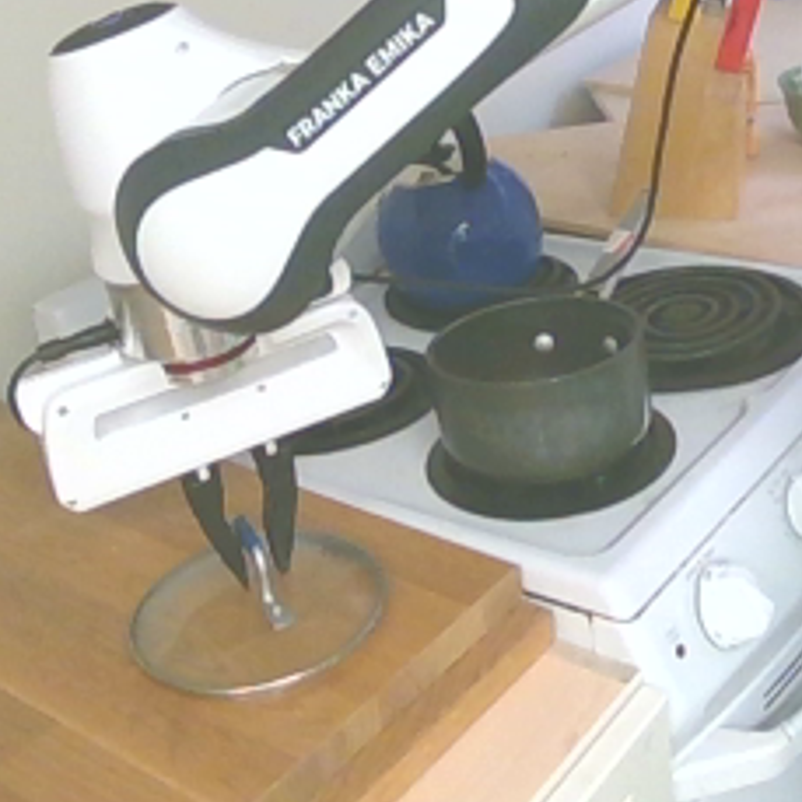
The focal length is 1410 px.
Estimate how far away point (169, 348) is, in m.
0.748
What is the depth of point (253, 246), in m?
0.611
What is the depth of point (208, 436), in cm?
79.5
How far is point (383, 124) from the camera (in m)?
0.592
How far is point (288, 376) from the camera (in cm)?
80.7
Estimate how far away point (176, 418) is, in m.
0.783
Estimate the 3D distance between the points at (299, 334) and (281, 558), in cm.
14.8
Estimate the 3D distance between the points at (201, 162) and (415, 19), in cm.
11.5
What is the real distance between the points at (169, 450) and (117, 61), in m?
0.225
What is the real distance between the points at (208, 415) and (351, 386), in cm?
8.5
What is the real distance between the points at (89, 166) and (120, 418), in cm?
14.7
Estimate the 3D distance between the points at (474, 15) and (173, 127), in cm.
20.7
